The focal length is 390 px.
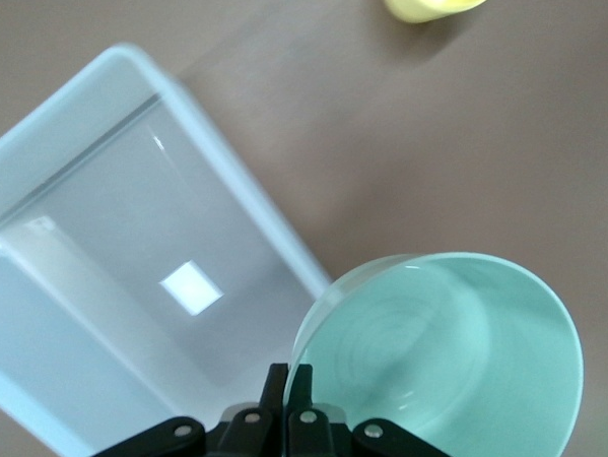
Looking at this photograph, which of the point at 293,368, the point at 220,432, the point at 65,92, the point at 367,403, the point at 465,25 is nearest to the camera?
the point at 220,432

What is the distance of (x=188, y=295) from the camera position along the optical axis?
0.377 meters

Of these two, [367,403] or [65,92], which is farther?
[65,92]

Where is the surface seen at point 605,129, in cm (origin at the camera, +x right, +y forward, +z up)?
(27.2, 34.7, 8.9)

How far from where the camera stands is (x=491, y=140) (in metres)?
0.346

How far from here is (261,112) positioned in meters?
0.334

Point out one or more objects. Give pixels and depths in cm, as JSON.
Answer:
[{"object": "bowl", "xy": [453, 355], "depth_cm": 19.2}, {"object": "bin", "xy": [109, 244], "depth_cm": 36.1}]

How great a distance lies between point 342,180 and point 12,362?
30.6 centimetres

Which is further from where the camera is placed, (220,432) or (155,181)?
(155,181)

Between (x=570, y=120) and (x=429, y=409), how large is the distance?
0.296 meters

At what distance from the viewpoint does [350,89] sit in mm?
331

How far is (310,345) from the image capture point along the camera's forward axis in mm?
182

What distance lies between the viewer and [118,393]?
37.4 centimetres

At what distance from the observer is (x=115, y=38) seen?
31.4 cm

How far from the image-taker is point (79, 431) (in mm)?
310

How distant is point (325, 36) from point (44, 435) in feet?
1.214

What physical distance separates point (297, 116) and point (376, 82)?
0.233 feet

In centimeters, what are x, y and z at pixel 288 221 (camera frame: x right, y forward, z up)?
(-1.4, 36.1, 0.6)
